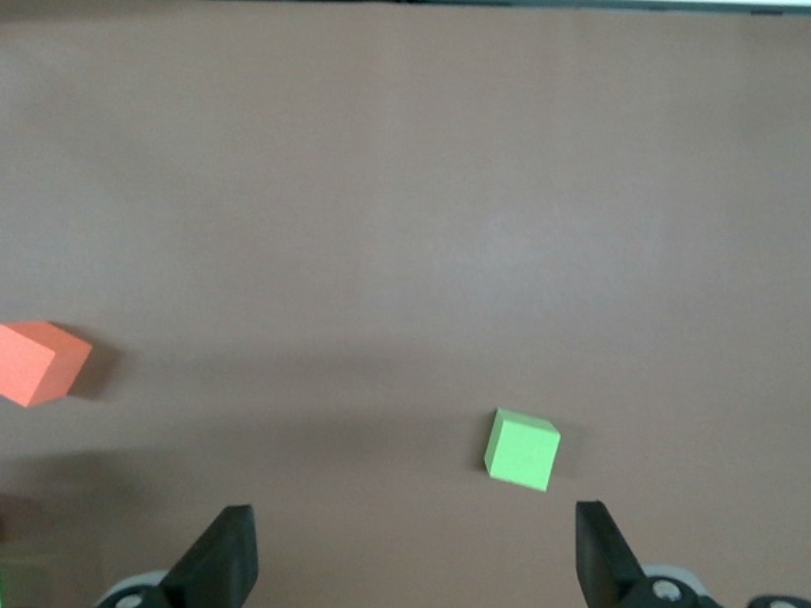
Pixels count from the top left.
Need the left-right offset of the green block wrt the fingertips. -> 82 mm to the right
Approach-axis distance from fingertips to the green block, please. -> 372 mm
